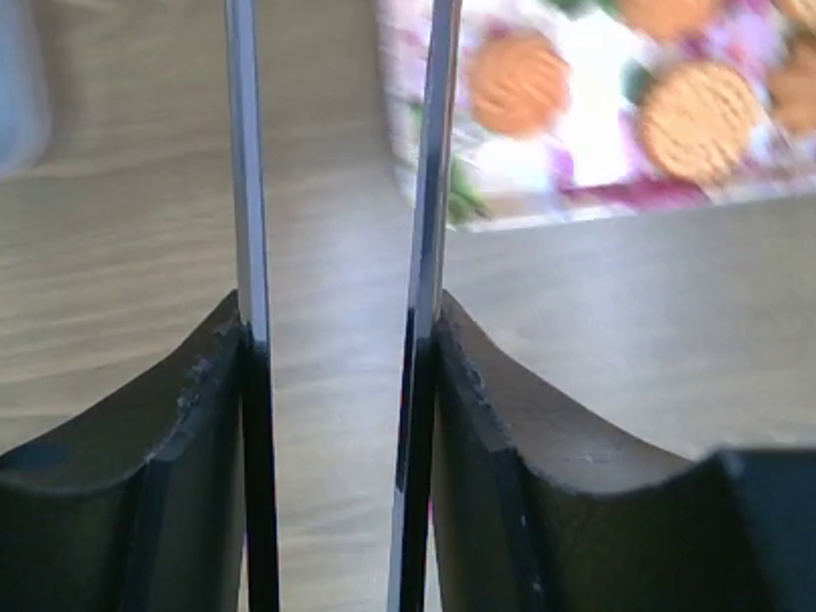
To grasp the orange swirl cookie at (516, 71), the gripper must open about 3.9 cm.
The orange swirl cookie at (516, 71) has a depth from the camera of 30.9 cm.
